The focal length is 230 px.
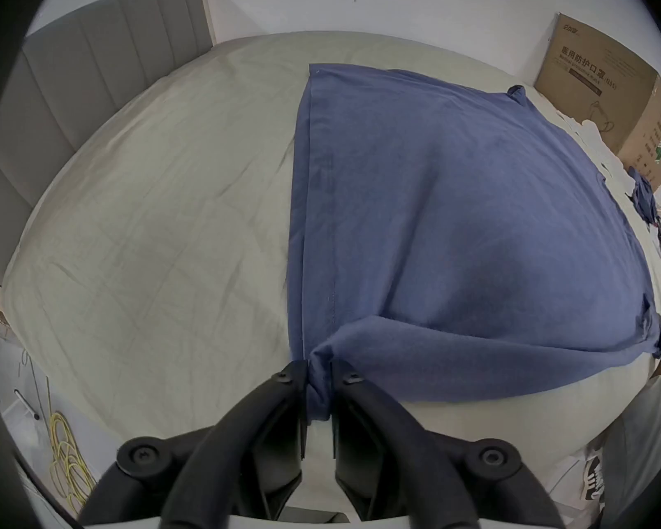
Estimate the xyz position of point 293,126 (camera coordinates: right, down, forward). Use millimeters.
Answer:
(-38, -145, 215)

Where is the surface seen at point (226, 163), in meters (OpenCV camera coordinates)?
(-0.095, -0.093, 0.187)

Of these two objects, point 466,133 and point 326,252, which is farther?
point 466,133

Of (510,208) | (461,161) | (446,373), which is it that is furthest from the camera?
(461,161)

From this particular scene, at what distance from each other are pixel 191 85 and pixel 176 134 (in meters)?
0.23

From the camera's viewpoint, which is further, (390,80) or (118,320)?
(390,80)

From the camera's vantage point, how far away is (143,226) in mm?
154

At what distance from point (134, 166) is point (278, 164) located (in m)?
0.19

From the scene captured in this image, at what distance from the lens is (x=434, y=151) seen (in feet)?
0.67

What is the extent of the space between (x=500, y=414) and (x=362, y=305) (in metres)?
0.12

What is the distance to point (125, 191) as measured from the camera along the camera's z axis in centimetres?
17.6

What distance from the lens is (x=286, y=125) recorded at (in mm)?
216

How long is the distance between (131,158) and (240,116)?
0.15 m

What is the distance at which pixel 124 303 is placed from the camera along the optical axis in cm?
12.2

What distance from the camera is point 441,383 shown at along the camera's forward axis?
11.1 cm

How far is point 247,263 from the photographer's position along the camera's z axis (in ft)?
0.46

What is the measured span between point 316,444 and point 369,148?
229mm

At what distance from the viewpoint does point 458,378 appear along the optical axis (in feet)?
0.36

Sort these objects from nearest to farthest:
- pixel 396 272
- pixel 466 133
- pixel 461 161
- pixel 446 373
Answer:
pixel 446 373
pixel 396 272
pixel 461 161
pixel 466 133

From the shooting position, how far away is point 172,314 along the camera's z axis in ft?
0.40

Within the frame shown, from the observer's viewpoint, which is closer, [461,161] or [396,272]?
[396,272]

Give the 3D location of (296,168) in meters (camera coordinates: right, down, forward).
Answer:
(-0.028, -0.080, 0.182)

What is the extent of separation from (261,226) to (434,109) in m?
0.28
